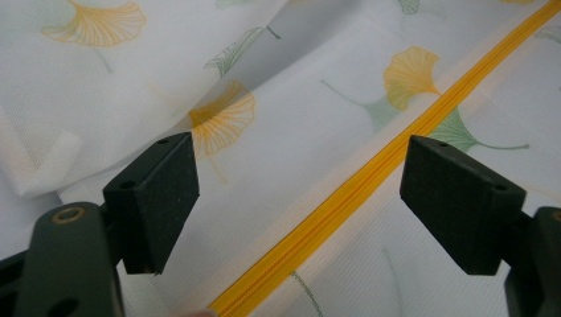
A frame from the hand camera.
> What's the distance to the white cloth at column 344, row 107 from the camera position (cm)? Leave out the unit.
16.4
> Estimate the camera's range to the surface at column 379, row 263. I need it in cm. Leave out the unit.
12.7
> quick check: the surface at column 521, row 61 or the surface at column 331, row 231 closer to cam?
surface at column 331, row 231
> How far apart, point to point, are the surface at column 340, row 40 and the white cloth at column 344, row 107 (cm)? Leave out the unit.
5.5
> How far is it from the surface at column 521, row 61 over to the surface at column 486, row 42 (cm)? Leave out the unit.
2.6
